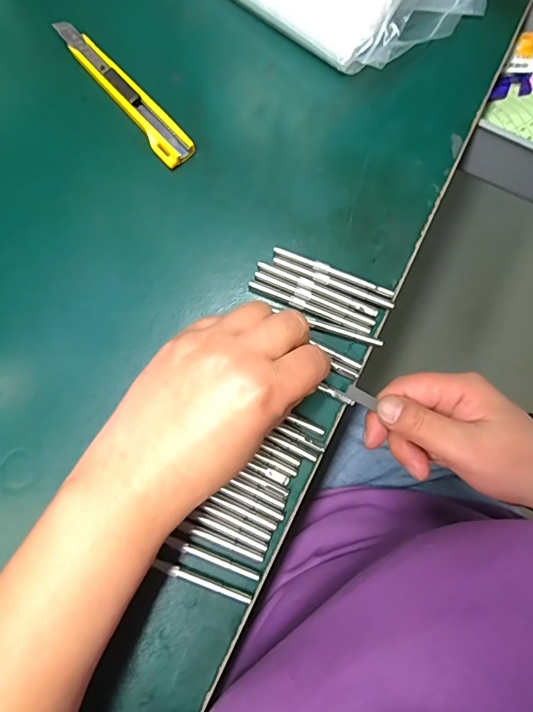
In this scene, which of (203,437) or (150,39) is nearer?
(203,437)

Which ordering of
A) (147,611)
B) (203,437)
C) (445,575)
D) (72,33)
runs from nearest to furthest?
(203,437)
(445,575)
(147,611)
(72,33)

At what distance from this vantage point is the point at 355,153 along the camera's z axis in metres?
0.295

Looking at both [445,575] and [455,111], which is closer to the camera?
[445,575]

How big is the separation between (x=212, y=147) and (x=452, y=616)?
11.90 inches

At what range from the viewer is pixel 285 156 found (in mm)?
295

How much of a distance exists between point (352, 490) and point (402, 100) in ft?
1.037

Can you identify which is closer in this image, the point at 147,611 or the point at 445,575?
the point at 445,575

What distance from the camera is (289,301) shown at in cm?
26.8

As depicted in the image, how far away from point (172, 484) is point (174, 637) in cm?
11.3

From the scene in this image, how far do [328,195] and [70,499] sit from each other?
0.231 m

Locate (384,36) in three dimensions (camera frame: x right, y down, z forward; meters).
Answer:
(0.072, -0.196, 0.270)

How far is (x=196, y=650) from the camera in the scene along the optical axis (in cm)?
23.8

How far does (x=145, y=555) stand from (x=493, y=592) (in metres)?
0.156

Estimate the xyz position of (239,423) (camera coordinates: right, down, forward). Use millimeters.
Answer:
(-11, 29, 188)

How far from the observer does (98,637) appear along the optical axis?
174mm

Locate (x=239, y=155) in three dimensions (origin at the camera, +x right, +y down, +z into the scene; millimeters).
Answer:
(-18, -135, 296)

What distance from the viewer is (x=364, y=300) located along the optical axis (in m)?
0.271

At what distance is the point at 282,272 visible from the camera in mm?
272

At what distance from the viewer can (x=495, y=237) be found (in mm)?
1056

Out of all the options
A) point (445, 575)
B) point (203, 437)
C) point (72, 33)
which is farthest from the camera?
point (72, 33)

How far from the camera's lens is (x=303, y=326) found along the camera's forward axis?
21.7 cm

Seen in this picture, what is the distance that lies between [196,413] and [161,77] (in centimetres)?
25.7
